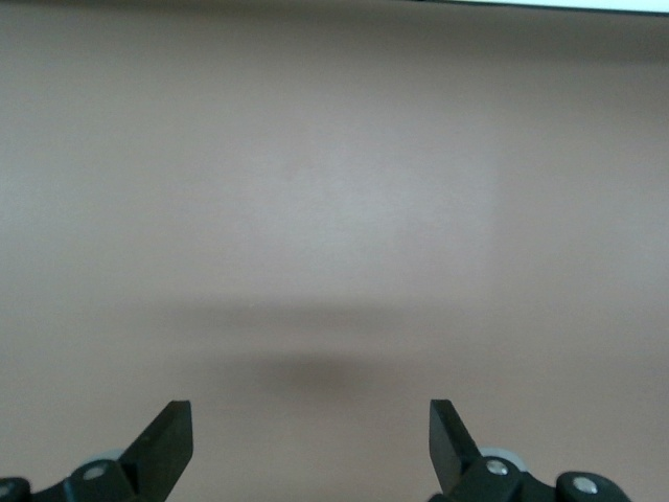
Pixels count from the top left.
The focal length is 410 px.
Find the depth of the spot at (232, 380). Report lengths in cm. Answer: That's 50.7 cm.
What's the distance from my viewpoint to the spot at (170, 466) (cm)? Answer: Depth: 13.2 cm.
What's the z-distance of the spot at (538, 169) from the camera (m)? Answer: I'd say 0.498 m.
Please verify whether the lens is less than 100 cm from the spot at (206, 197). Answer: Yes.
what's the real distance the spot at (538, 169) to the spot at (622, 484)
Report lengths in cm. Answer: The distance is about 41.5 cm.
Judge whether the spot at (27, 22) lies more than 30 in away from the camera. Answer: No.
